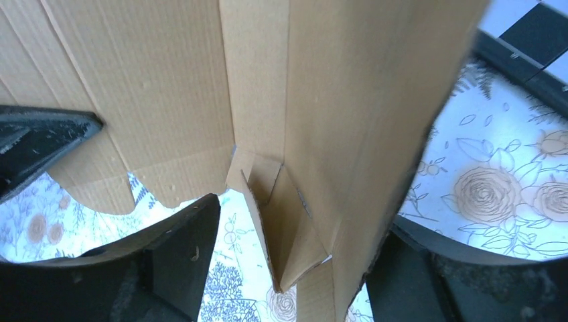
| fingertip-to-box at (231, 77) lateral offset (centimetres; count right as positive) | -3.8 |
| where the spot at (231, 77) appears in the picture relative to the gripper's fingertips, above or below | above |
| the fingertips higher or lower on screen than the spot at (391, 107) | lower |
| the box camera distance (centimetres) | 20.2 |
